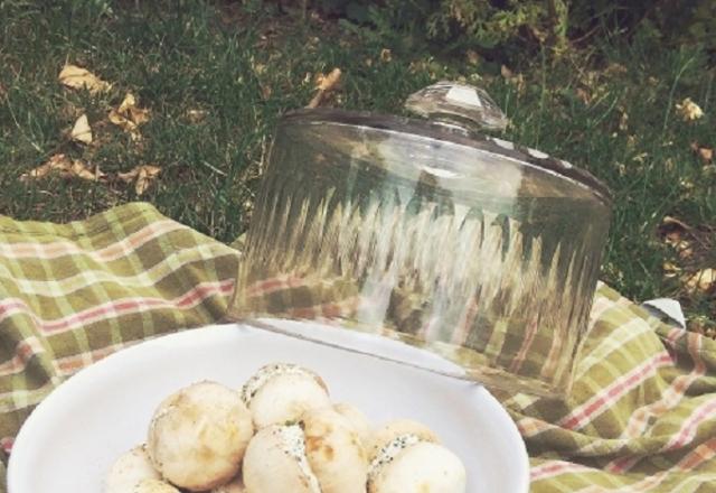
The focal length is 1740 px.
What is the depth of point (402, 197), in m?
0.86
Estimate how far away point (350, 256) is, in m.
0.86
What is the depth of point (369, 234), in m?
0.86
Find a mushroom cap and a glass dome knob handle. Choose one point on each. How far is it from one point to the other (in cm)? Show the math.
Mushroom cap: pixel (199, 436), depth ≈ 74.5 cm
Glass dome knob handle: pixel (458, 107), depth ≈ 86.7 cm
Difference in the image plane ≈ 19.1 cm
Depth difference = 86.7 - 74.5 = 12.2 cm
Straight-line distance = √(difference in the image plane² + depth difference²) = √(19.1² + 12.2²) = 22.7 cm
